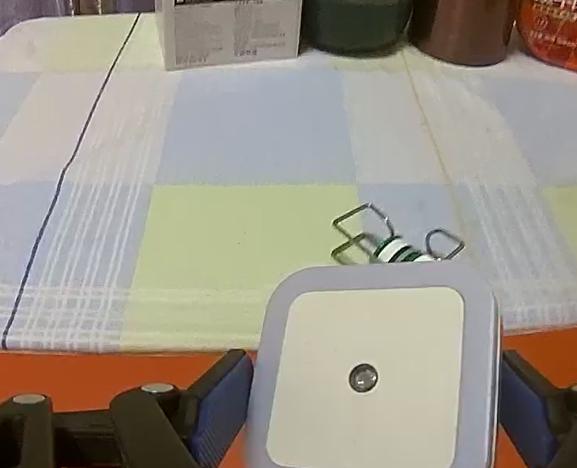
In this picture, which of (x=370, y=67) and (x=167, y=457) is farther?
(x=370, y=67)

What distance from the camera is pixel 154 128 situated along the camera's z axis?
0.469 m

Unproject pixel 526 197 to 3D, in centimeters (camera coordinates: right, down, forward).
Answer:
(17.9, -2.7, 42.2)

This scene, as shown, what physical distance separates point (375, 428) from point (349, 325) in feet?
0.083

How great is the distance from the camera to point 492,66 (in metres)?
0.573

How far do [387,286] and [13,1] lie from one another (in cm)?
155.5

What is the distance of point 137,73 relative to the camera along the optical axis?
529 mm

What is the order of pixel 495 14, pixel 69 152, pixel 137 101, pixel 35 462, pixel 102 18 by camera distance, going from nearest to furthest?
pixel 35 462 < pixel 69 152 < pixel 137 101 < pixel 495 14 < pixel 102 18

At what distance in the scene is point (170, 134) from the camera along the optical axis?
46.3cm

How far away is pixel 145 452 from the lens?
0.082 meters

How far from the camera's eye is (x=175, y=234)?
0.383m

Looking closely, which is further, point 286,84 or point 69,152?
point 286,84

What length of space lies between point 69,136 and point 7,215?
0.319 feet

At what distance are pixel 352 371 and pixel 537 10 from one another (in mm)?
569

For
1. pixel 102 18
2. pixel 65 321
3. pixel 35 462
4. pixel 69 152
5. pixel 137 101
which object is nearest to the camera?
pixel 35 462

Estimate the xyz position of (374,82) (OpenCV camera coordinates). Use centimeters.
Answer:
(7.8, -14.1, 53.5)

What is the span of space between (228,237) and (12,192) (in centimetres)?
17.2

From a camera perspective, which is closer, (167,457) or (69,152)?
(167,457)

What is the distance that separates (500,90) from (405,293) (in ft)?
1.527

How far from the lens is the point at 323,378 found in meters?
0.135

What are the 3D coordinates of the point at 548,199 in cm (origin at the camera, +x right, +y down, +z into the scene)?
(19.8, -2.6, 42.2)

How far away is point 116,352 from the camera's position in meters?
0.318

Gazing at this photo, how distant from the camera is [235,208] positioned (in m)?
0.403
